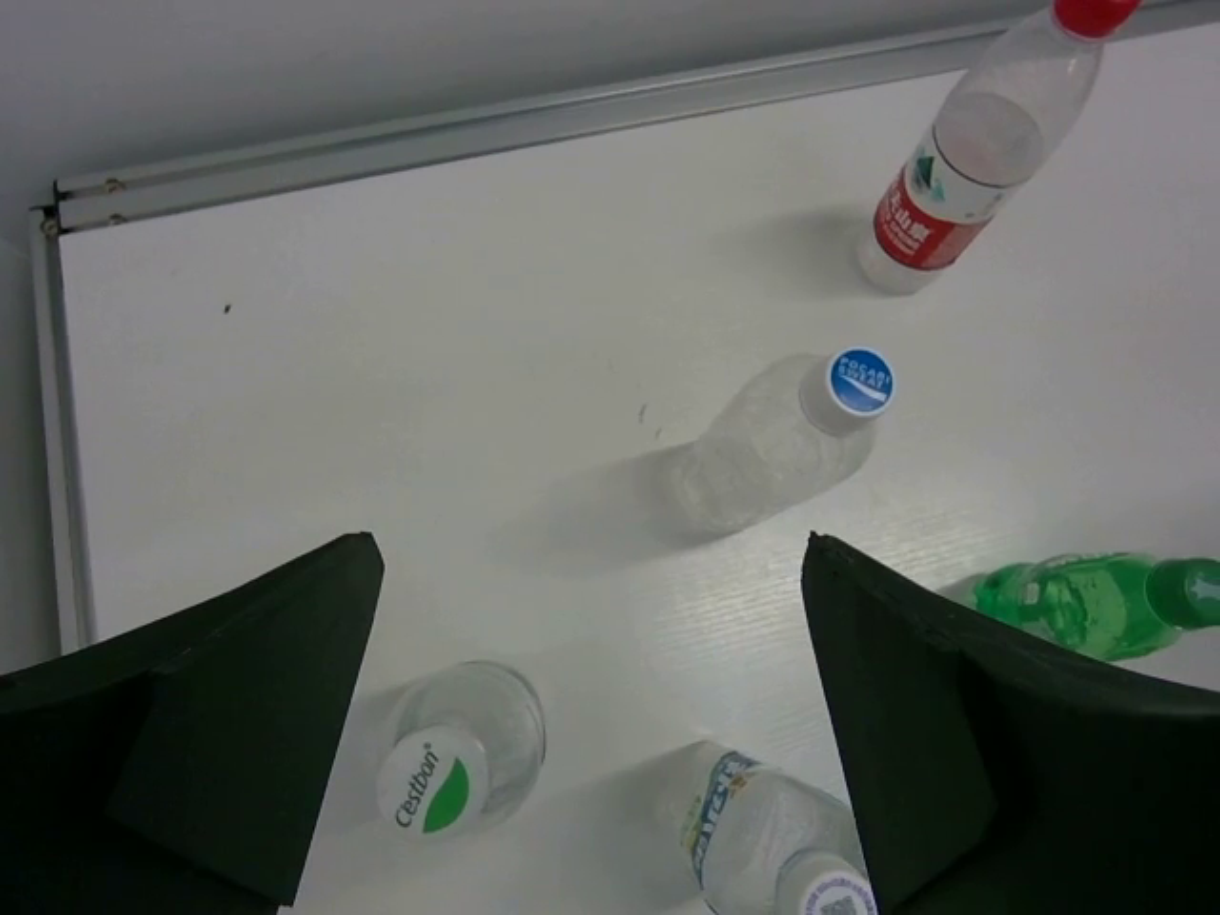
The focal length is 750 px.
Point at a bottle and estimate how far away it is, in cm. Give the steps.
Location: (1005, 115)
Edge pixels: (950, 95), (1037, 168)
Size in the image = √((1037 - 950)² + (168 - 95)²) = 114 px
Actual size ≈ 6.2 cm
Depth = focal length × actual size / size in the image = 750 × 6.2 / 114 = 40.8 cm
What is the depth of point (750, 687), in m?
0.450
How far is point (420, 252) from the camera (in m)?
0.515
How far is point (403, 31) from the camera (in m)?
0.505
